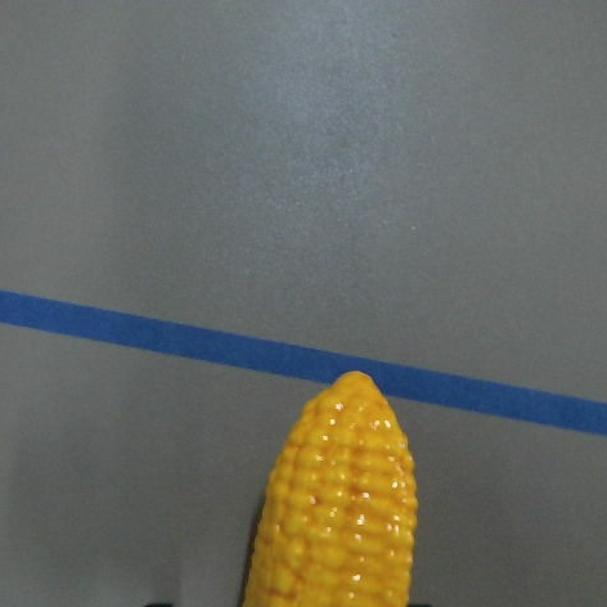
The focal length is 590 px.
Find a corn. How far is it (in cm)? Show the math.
Location: (338, 520)
Edges: (267, 491), (415, 506)
Span in pixels = sqrt((415 - 267)^2 + (506 - 491)^2) = 149 px
True span: about 3.7 cm
Depth = focal length * true span / span in pixels = 590 * 3.7 / 149 = 14.7 cm
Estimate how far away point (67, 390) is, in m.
0.182
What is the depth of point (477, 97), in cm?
20.5
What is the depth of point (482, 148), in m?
0.201
